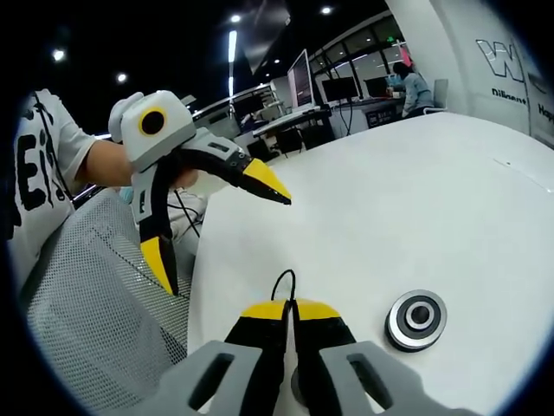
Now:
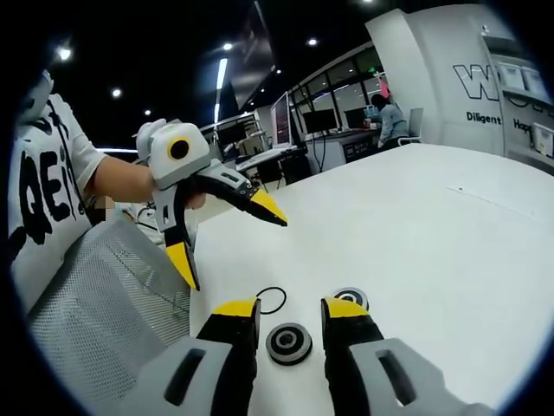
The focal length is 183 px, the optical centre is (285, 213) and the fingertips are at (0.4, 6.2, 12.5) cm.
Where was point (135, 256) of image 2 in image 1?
[126, 240]
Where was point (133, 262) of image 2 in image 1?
[124, 246]
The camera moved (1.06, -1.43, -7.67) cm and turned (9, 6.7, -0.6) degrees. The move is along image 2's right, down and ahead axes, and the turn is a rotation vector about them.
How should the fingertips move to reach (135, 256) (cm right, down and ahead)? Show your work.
Same point in image 1: (126, 240)
Lens distortion: too large to triangulate
Depth by eye ≈ 21.5 cm
Right of the camera ≈ -24.2 cm
Down from the camera ≈ 7.1 cm
From the fingertips = (right, down, depth) − fingertips = (-24.2, 7.1, 21.5) − (0.4, 6.2, 12.5) = (-24.6, 0.9, 9.0) cm
Between the fingers? no
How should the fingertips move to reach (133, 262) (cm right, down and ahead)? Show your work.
Same point in image 1: (124, 246)
Lens distortion: too large to triangulate
Depth by eye ≈ 20.5 cm
Right of the camera ≈ -23.8 cm
Down from the camera ≈ 7.7 cm
From the fingertips = (right, down, depth) − fingertips = (-23.8, 7.7, 20.5) − (0.4, 6.2, 12.5) = (-24.2, 1.5, 8.0) cm
Between the fingers? no
